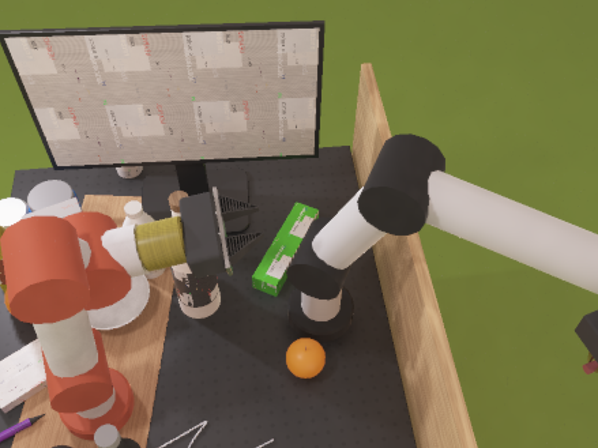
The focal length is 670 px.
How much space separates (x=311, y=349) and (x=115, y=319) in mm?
369

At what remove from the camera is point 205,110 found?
1.185 m

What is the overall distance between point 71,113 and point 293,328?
0.542 meters

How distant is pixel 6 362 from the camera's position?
3.771ft

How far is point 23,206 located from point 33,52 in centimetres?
31.2

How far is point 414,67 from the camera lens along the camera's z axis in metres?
2.669

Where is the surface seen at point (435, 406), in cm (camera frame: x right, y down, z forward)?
(20.4, 27.3, 98.7)

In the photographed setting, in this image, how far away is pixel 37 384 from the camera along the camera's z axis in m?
1.126

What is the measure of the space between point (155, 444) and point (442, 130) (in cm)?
171.8

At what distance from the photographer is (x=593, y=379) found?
6.101 ft

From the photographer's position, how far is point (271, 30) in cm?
106.1

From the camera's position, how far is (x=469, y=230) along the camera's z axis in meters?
0.845

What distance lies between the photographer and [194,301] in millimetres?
1182

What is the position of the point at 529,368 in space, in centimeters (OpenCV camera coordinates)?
(65.8, 41.2, 187.9)

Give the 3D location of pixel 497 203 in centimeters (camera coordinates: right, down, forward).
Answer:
(25.3, -2.6, 83.9)

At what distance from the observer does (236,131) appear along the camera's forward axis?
123.1 centimetres
